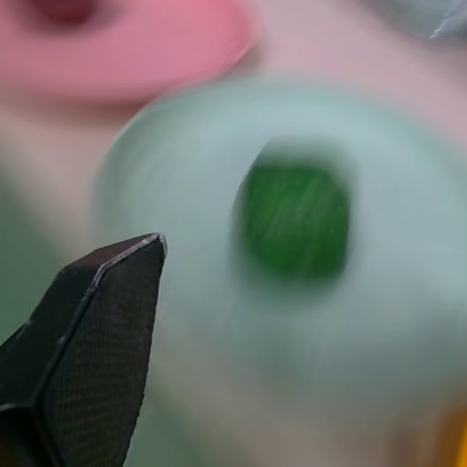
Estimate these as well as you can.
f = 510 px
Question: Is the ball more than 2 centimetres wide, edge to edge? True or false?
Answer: True

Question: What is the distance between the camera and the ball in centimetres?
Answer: ~20.6 centimetres

